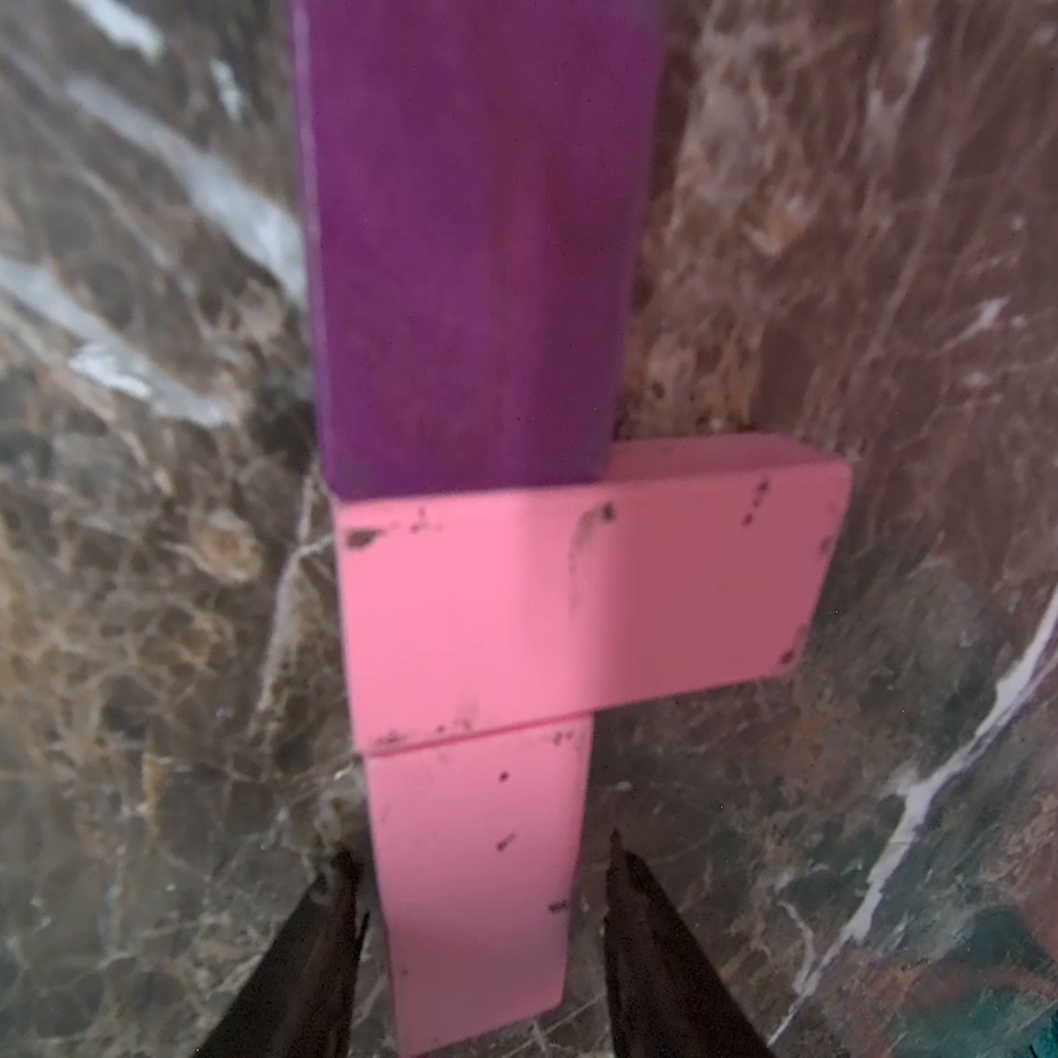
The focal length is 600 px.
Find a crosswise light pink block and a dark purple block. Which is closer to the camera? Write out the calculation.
Crosswise light pink block: pixel (533, 607), depth ≈ 6.6 cm
Dark purple block: pixel (475, 108), depth ≈ 4.6 cm
Compare the depths: 4.6 < 6.6
Closer to the camera: dark purple block
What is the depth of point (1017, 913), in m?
0.19
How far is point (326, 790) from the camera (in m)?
0.09
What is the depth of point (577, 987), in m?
0.13
